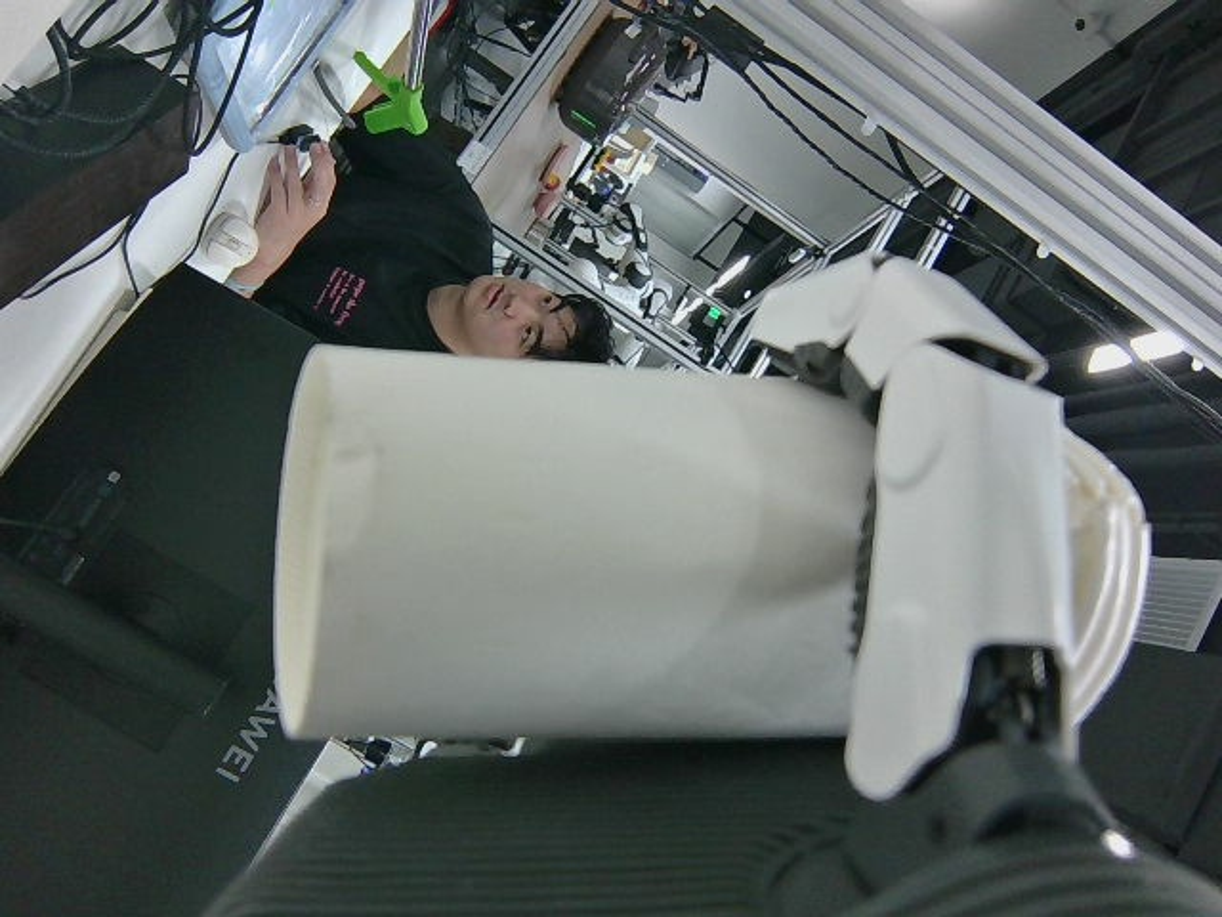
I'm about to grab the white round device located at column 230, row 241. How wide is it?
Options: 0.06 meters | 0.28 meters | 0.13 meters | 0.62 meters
0.06 meters
